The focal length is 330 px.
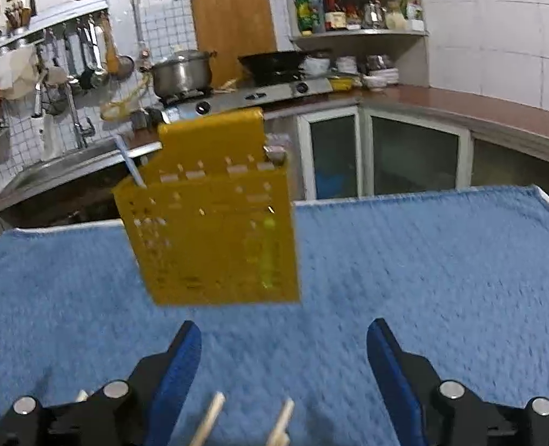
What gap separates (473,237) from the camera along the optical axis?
1.156 feet

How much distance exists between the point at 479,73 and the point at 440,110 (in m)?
0.623

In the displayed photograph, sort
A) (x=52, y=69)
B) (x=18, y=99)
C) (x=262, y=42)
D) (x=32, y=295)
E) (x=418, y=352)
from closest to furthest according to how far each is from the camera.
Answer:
1. (x=418, y=352)
2. (x=32, y=295)
3. (x=52, y=69)
4. (x=18, y=99)
5. (x=262, y=42)

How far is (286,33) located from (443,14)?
0.864 metres

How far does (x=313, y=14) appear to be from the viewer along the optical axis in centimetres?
155.0

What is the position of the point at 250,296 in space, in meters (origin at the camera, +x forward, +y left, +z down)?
(0.304, 0.022, 0.068)

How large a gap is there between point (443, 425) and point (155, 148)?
43.08 inches

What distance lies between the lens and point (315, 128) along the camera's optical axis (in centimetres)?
129.3

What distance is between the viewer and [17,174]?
1.182m

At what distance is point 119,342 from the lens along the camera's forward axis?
0.906 ft

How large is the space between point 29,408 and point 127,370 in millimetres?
217

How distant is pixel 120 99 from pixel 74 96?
0.759 feet

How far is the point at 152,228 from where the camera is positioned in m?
0.277

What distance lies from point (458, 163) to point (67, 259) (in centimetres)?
111.0

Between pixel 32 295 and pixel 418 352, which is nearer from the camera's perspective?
pixel 418 352

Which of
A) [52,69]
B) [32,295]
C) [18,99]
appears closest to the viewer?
[32,295]

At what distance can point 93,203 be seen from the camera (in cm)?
105.7

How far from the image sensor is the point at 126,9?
121.7cm

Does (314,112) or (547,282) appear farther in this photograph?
(314,112)

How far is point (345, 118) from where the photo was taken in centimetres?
133.8

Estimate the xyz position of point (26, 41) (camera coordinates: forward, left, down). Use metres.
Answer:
(0.992, 1.089, -0.810)

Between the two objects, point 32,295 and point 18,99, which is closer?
point 32,295

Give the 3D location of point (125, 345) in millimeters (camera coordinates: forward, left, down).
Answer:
(274, 140, 113)
